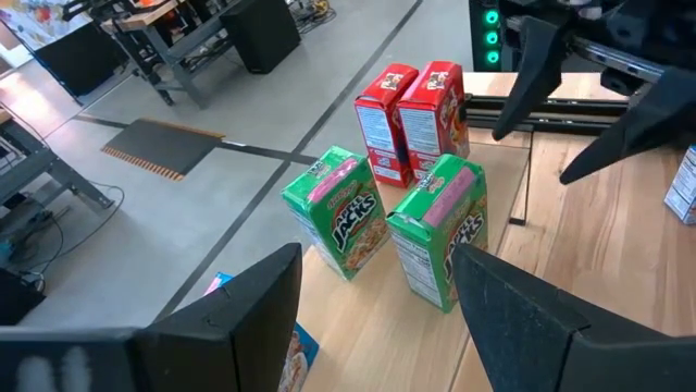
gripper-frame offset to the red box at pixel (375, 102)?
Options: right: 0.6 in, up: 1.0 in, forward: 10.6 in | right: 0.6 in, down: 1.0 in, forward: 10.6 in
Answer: right: 0.6 in, up: 1.0 in, forward: 10.6 in
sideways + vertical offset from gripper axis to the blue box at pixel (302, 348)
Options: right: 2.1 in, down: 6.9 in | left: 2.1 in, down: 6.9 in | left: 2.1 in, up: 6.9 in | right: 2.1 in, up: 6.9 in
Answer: left: 2.1 in, down: 6.9 in
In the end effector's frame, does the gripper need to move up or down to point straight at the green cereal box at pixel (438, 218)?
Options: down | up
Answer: down
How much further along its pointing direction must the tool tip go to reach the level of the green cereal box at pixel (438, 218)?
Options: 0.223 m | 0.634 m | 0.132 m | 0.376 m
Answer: 0.132 m
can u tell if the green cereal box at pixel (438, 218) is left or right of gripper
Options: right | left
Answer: right
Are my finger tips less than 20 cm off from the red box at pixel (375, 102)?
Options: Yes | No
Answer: No
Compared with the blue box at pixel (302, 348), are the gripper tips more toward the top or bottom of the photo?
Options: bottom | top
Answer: top
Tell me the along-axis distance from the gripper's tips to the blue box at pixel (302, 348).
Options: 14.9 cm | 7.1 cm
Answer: 14.9 cm
